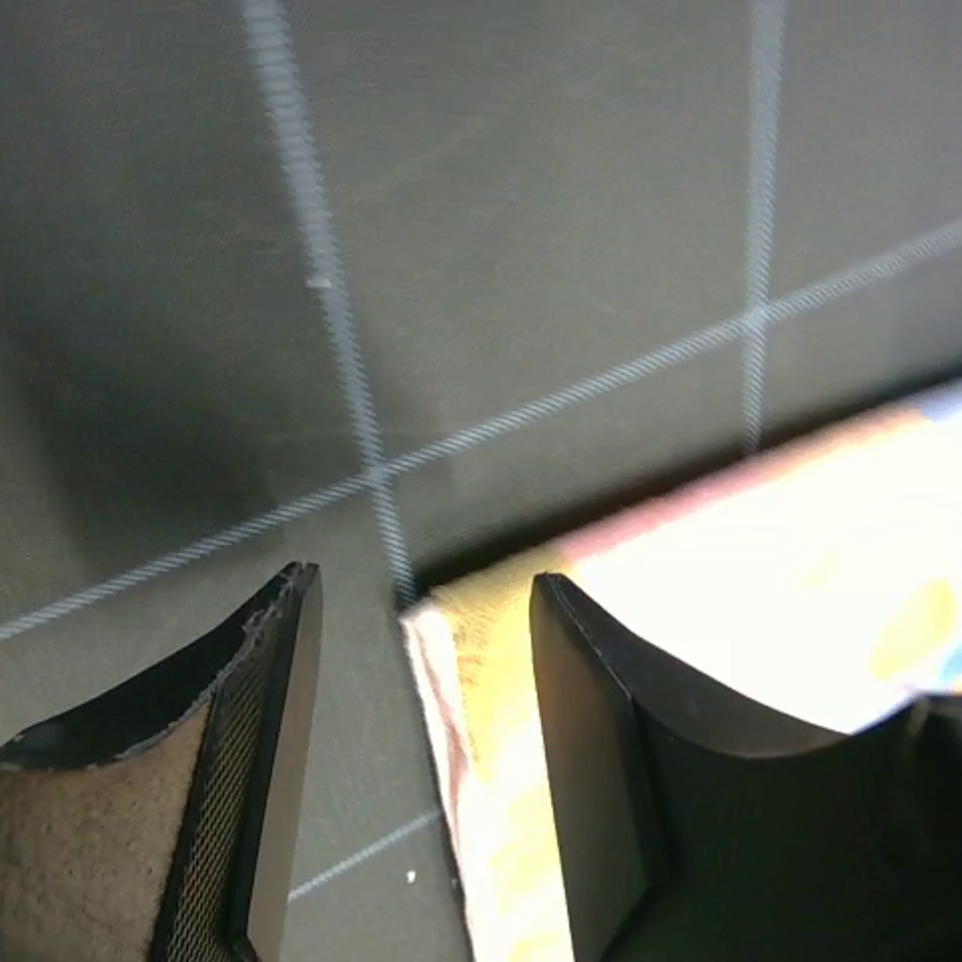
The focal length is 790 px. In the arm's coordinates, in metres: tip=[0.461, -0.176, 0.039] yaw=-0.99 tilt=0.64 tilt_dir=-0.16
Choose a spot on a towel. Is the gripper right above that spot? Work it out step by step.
Towel: at (838, 576)
Going straight down, the gripper lands at: (377, 531)
Error right in the picture ≈ 0.152 m
Error up in the picture ≈ -0.048 m
Picture right, in the arm's axes = (cos(yaw), sin(yaw)) = (cos(-0.99), sin(-0.99)) = (0.549, -0.836)
Picture up, in the arm's axes = (-sin(yaw), cos(yaw)) = (0.836, 0.549)
Move = error right × picture right + error up × picture up = 0.152 × (0.549, -0.836) + (-0.048) × (0.836, 0.549) = (0.043, -0.153) m
Target = tip + move = (0.461, -0.176) + (0.043, -0.153) = (0.504, -0.329) m
Distance to move = √(0.043² + (-0.153)²) = 0.159 m
Lined up (within 0.02 m)? 0.159 ≥ 0.02, so no
